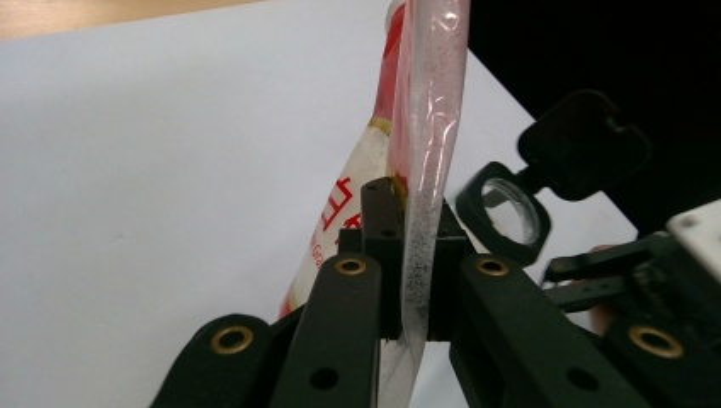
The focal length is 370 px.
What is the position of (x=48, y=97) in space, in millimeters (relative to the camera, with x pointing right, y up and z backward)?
(-210, 72, -247)

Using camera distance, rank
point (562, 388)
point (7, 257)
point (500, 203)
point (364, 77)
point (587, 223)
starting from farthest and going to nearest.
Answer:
point (587, 223), point (364, 77), point (500, 203), point (7, 257), point (562, 388)

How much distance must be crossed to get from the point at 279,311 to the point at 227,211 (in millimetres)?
82

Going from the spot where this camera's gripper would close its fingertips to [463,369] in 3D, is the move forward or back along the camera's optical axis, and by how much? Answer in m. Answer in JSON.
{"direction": "back", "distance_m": 0.034}

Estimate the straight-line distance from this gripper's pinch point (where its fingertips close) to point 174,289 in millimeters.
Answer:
177

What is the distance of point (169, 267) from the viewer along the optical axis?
23.1 cm

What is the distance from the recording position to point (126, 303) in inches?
8.34

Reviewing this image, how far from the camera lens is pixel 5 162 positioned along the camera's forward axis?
218mm

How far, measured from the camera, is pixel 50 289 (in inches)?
7.83

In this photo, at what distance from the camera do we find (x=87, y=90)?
0.260 metres

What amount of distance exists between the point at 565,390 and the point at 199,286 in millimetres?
229

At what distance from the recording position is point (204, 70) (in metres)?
0.314

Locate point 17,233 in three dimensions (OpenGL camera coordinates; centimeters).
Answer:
(-19.1, -1.6, -20.4)

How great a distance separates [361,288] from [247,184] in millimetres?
233

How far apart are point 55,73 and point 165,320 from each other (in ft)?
0.628

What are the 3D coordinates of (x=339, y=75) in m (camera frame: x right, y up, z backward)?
(-0.023, 0.135, -0.388)

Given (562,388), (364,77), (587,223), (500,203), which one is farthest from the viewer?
(587,223)

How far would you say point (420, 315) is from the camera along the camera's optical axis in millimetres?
81

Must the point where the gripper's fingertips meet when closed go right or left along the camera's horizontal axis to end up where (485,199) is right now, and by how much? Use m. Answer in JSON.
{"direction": "right", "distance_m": 0.088}

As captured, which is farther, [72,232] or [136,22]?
[136,22]

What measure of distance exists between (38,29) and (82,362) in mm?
239

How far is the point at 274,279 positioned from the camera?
259 millimetres

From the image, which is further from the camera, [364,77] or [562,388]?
[364,77]

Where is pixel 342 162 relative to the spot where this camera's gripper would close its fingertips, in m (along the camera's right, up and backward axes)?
(-0.026, 0.040, -0.225)

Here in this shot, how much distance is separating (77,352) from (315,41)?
339mm

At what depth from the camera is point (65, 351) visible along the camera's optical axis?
0.190m
